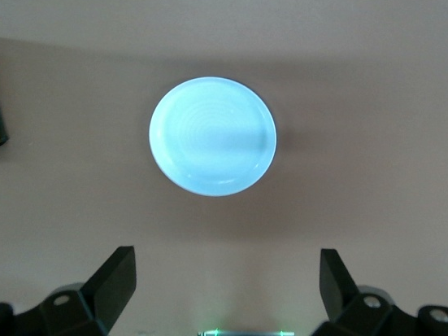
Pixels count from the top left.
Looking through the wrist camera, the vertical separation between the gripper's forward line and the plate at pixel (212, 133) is 1.5 inches up.
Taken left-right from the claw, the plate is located 1.8 inches left.
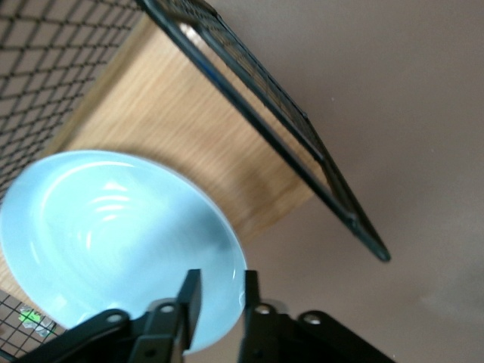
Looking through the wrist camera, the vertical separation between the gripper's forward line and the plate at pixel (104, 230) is 0.7 inches up.
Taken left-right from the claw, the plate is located 3.7 inches left.
